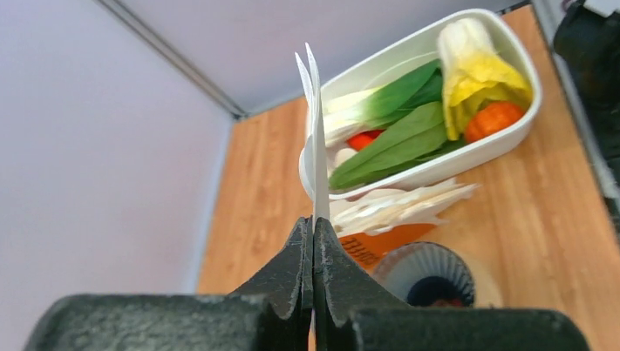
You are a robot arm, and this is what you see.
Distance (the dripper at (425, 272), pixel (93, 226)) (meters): 0.579
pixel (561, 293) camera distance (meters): 0.425
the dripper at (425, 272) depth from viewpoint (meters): 0.368
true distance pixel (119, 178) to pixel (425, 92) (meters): 0.583
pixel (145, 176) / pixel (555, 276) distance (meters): 0.724
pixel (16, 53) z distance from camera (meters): 0.631
